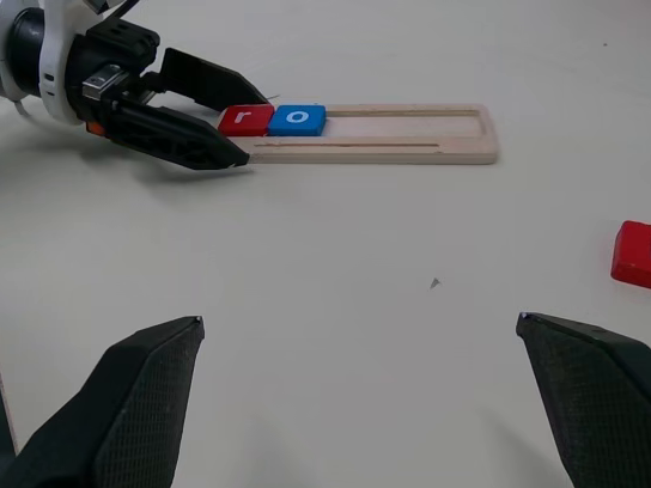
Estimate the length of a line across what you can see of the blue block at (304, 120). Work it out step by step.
Real size ≈ 3.3 cm
Edge pixels: (271, 120), (324, 120)
Size in pixels = 324 - 271 = 53 px
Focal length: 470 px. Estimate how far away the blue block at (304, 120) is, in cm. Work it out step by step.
Distance from the camera = focal length * real size / size in pixels = 470 * 3.3 / 53 = 29.3 cm
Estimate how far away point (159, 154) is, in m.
0.26
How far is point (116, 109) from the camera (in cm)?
24.7
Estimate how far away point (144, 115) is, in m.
0.25
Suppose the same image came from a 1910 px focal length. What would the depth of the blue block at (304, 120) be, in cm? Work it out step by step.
Distance from the camera = focal length * real size / size in pixels = 1910 * 3.3 / 53 = 118.9 cm
